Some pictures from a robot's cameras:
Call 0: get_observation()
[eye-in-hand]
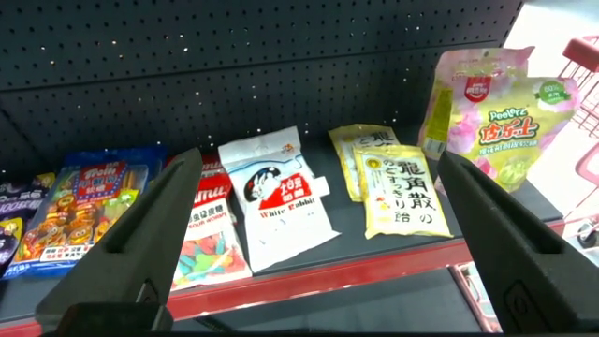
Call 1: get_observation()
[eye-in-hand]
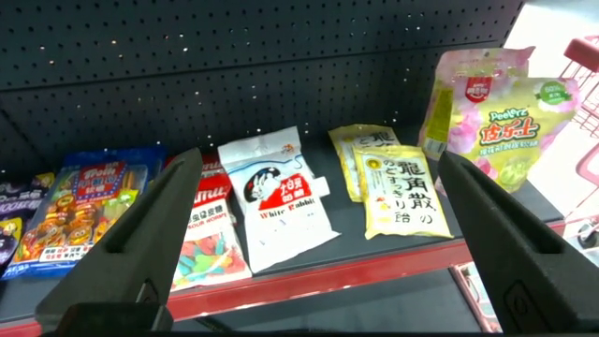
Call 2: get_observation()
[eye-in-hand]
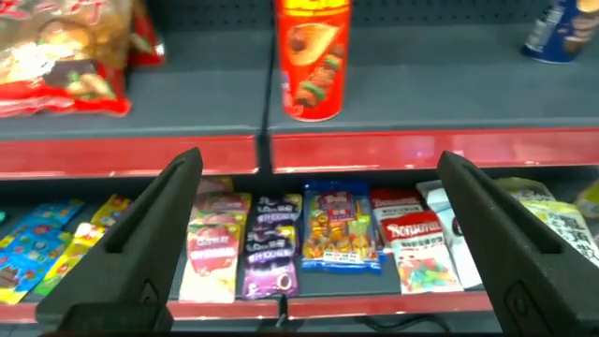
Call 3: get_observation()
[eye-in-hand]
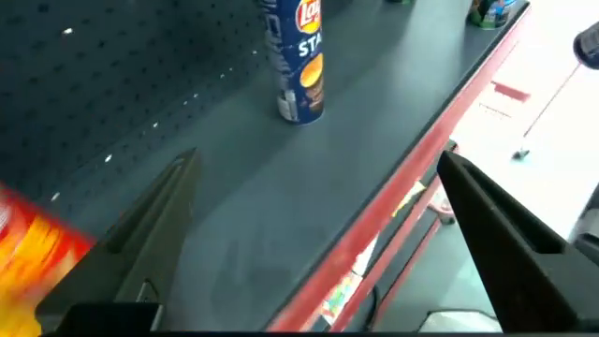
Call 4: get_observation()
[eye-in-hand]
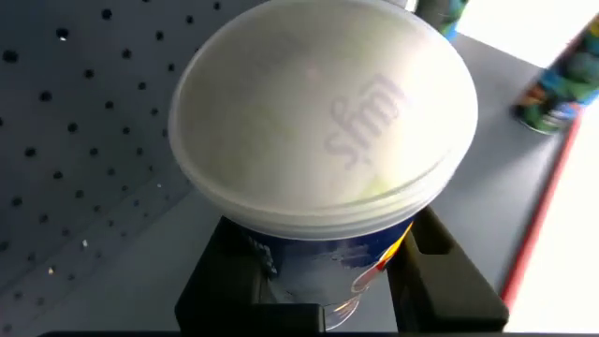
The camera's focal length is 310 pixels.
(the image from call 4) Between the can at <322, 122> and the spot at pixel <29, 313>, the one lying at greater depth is the spot at pixel <29, 313>.
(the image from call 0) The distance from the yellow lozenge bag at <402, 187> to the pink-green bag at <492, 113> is 17 centimetres.
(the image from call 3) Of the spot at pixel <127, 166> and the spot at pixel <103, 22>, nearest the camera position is the spot at pixel <103, 22>.
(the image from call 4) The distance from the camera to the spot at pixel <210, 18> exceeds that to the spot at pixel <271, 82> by 18 centimetres.
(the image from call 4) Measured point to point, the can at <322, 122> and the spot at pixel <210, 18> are 23 centimetres apart.
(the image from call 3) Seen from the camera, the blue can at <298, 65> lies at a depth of 36 centimetres.
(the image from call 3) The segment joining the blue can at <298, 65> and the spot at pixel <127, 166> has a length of 27 centimetres.
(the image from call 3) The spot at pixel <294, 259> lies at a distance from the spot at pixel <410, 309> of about 94 centimetres.
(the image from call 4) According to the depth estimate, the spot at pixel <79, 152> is 22 centimetres from the camera.
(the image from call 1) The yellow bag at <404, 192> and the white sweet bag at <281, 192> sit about 20 centimetres from each other.
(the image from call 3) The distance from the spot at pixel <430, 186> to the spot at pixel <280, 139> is 59 centimetres.
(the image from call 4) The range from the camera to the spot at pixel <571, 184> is 35 centimetres.
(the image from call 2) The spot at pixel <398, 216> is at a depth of 71 centimetres.
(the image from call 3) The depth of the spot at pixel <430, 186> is 87 centimetres.
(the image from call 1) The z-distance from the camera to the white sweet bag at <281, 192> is 49 centimetres.
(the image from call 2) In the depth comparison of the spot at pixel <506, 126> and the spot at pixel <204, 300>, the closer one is the spot at pixel <506, 126>.
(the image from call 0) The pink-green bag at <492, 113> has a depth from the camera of 45 centimetres.
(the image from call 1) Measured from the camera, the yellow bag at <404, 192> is 51 centimetres away.
